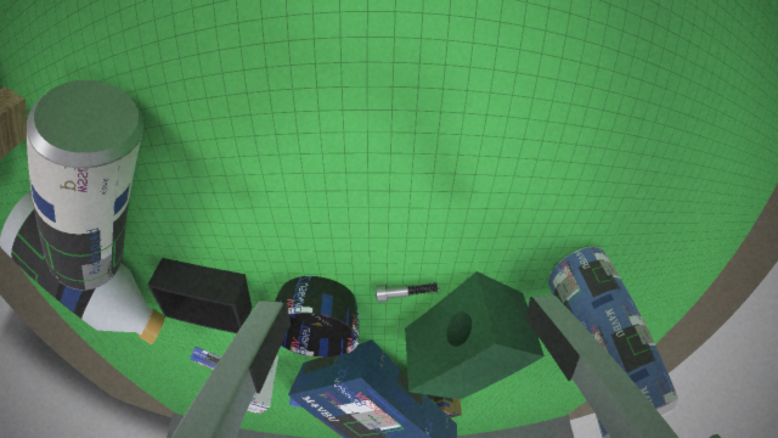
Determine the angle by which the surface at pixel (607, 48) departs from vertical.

90°

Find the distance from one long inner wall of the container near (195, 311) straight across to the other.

1.5 inches

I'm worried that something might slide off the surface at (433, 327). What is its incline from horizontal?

90°

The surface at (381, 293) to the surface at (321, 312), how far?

1.7 inches

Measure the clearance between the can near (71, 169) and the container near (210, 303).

1.0 inches

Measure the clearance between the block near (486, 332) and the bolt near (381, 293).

0.6 inches

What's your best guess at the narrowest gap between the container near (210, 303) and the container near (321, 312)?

0.9 inches

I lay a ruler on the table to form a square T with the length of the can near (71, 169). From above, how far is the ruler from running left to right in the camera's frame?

41°

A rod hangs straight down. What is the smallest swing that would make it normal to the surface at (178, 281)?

90°

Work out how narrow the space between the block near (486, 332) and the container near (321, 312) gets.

1.8 inches

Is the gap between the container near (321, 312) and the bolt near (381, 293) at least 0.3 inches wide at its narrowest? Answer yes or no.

yes

